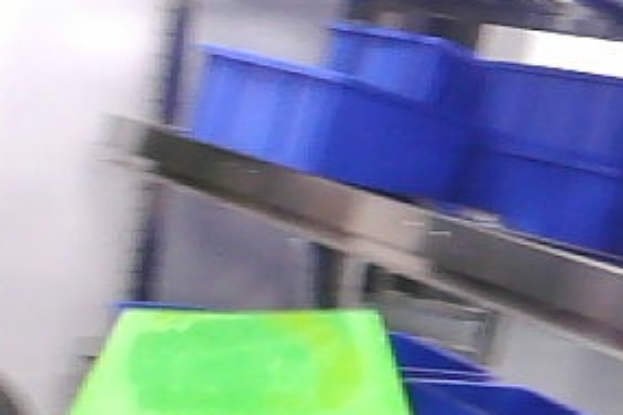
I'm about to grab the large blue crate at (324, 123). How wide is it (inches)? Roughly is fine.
6
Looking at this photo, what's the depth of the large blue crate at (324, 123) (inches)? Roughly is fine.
70
